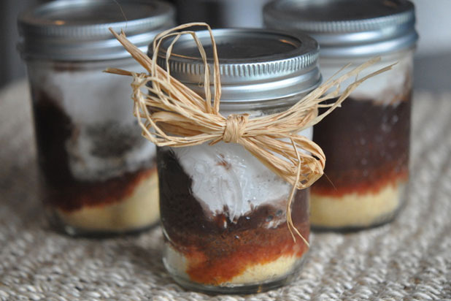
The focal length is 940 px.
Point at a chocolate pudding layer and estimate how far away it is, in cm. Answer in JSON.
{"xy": [225, 234], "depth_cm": 41.1}
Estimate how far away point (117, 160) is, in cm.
47.8
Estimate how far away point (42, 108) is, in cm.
47.6
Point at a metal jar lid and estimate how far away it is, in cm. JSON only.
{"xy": [248, 63], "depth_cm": 39.1}
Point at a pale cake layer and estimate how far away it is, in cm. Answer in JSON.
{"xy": [242, 278], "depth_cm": 41.9}
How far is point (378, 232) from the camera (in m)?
0.492
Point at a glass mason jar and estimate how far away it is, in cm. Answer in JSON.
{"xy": [229, 176], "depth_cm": 40.3}
